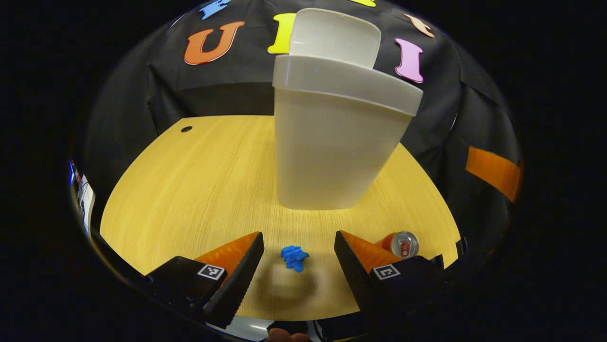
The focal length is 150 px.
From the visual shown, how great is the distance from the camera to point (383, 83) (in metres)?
0.109

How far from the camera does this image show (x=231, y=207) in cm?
25.4

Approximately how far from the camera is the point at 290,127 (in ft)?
0.496

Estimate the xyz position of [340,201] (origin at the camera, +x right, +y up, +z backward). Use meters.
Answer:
(0.069, -0.055, -0.264)

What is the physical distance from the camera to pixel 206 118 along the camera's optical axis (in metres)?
0.543

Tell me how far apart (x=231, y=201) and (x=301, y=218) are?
5.44 inches

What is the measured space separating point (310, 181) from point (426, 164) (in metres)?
0.960

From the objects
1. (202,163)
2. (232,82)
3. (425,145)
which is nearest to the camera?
(202,163)

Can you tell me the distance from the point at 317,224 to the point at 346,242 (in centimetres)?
13.8

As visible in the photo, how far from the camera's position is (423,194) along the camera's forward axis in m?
0.343

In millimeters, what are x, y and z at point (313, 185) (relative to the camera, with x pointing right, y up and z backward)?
(16, -18, -224)

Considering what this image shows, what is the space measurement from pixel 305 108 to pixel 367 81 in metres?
0.069

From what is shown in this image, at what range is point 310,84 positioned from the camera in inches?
4.49

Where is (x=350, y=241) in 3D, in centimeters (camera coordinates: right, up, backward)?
(4.4, -6.9, -12.2)

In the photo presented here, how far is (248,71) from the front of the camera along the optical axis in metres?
0.443

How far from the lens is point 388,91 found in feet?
0.378

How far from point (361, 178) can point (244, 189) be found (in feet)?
0.725

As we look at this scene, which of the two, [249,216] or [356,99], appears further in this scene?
[249,216]

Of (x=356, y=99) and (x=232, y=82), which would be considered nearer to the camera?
(x=356, y=99)

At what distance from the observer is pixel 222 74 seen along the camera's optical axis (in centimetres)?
43.2

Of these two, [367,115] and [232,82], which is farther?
[232,82]

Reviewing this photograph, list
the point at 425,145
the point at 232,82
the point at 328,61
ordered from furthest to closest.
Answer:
the point at 425,145
the point at 232,82
the point at 328,61

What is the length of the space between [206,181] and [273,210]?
0.173 metres
